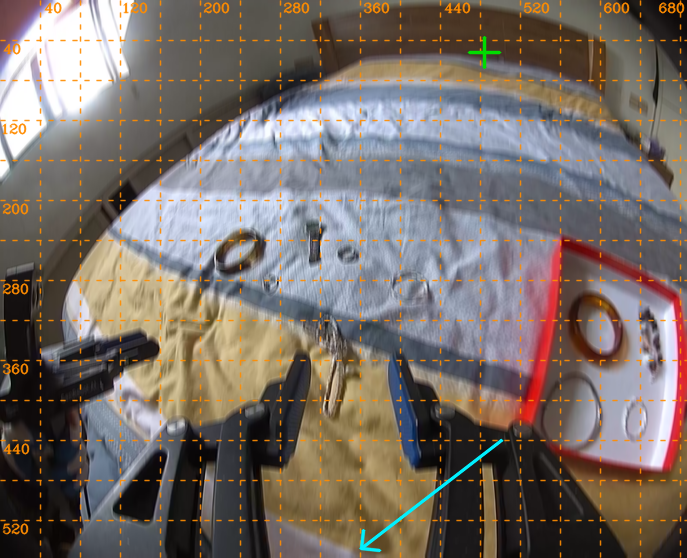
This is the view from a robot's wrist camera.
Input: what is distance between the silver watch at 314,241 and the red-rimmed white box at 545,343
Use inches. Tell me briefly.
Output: roughly 10.9 in
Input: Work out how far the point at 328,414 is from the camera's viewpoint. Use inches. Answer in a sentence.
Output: It's 7.8 in away.
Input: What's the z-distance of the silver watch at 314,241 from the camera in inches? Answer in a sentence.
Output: The camera is 12.8 in from the silver watch at 314,241.
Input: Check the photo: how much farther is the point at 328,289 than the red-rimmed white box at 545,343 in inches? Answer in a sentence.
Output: I'd say 3.9 in.
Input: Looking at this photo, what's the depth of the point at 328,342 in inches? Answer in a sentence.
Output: That's 9.3 in.
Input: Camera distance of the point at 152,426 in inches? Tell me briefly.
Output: Around 8.2 in.
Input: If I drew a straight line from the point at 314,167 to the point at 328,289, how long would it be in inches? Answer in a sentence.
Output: I get 11.5 in.
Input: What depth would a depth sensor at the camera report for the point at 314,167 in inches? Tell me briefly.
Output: Looks like 17.7 in.
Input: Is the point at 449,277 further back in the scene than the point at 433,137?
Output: No
